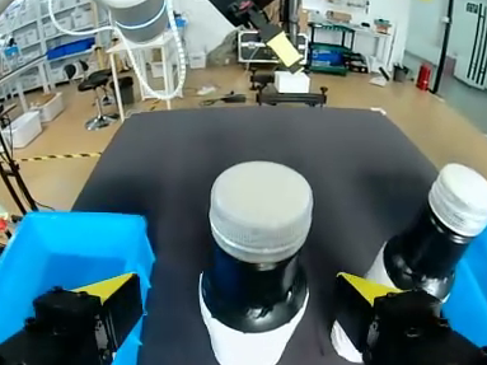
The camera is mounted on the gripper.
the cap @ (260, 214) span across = 1.4 inches
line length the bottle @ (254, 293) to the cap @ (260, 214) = 1.6 inches
